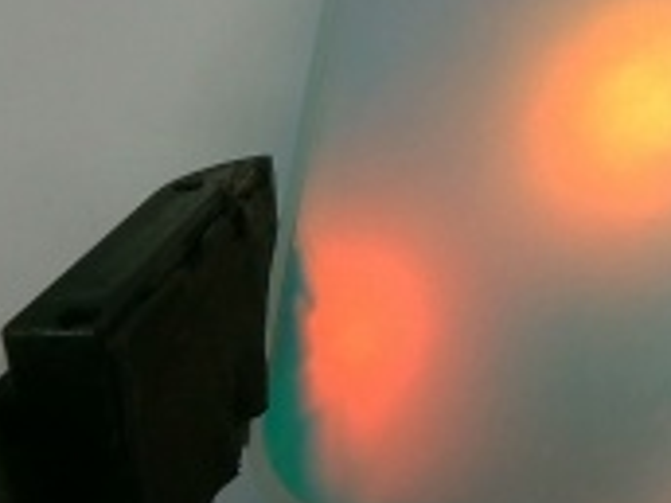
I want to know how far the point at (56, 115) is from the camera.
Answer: 16.9 centimeters.
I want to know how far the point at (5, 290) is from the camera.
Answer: 15.9 centimeters.
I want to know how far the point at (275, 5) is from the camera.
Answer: 16.9 centimeters.
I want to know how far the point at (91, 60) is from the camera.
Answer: 17.2 centimeters.
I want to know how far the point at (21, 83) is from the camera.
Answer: 17.3 centimeters.
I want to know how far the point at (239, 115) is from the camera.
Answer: 16.2 centimeters.
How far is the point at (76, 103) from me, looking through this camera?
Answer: 16.9 centimeters.
